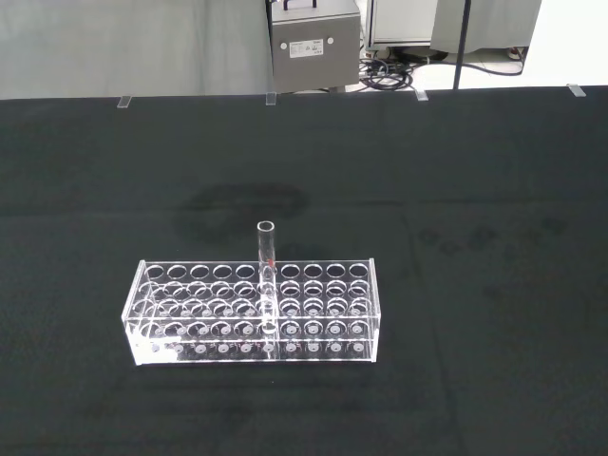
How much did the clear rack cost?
Can't tell from the photo.

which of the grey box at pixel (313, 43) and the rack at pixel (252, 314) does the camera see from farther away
grey box

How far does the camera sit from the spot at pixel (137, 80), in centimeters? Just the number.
177.9

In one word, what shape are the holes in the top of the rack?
Round

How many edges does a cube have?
Twelve edges

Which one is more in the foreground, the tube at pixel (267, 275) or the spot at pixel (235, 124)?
tube at pixel (267, 275)

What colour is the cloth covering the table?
Black

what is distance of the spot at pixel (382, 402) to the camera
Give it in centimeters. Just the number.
57.0

